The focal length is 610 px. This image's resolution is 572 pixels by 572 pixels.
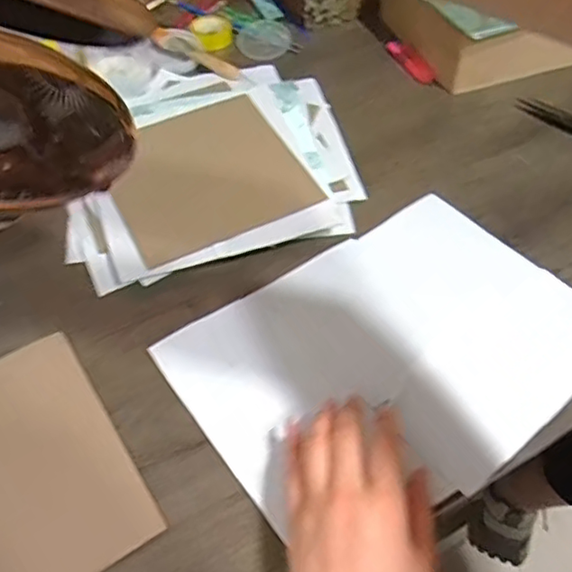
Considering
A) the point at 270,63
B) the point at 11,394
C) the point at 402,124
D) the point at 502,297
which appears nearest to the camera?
the point at 11,394

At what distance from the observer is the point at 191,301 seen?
52.8cm

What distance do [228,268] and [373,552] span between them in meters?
0.284

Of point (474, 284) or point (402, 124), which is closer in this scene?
point (474, 284)

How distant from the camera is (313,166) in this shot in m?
0.608

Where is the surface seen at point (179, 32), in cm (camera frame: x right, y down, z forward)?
(-13.0, -30.7, 74.0)

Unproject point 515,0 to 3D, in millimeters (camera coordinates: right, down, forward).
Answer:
(77, -96, 206)

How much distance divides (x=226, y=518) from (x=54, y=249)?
0.295 metres

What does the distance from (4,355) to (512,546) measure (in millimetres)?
759

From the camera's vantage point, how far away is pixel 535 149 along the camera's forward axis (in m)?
0.644

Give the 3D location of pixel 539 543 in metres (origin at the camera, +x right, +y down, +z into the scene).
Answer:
(0.425, 0.433, 1.024)

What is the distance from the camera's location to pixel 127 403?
46.9cm

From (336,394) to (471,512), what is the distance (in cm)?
55.8

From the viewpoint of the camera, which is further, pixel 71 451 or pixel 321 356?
pixel 321 356

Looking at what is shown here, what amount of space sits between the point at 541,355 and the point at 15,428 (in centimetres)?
41.3

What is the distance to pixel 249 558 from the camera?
400mm

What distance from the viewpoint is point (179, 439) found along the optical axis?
0.451m

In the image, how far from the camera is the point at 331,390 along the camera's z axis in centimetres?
48.1

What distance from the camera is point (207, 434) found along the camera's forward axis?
453 millimetres

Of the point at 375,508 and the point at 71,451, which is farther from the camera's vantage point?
the point at 71,451

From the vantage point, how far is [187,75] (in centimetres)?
72.0

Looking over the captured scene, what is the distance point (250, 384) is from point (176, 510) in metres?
0.107

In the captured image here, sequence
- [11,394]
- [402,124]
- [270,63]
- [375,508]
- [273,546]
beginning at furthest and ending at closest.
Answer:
1. [270,63]
2. [402,124]
3. [11,394]
4. [273,546]
5. [375,508]
